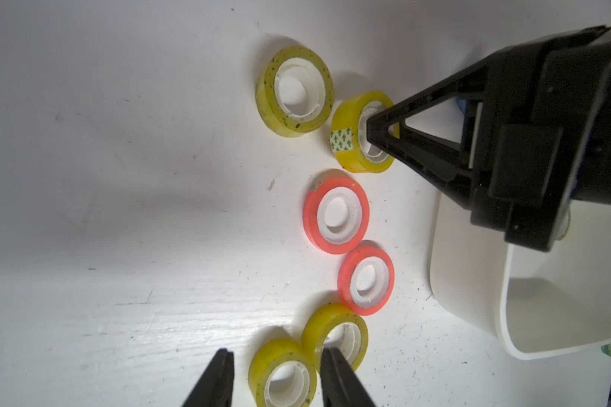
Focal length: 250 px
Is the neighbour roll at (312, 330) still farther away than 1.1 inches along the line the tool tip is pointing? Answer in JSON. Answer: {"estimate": true}
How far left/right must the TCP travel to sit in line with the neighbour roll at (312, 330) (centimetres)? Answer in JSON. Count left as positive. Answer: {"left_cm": -2.3}
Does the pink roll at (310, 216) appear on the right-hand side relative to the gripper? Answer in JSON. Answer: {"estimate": true}
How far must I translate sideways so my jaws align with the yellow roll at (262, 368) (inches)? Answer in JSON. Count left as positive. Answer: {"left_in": 0.5}
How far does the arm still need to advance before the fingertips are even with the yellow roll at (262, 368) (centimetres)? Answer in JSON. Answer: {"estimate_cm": 4.3}
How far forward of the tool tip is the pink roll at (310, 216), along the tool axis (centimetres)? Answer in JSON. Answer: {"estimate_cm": 9.4}
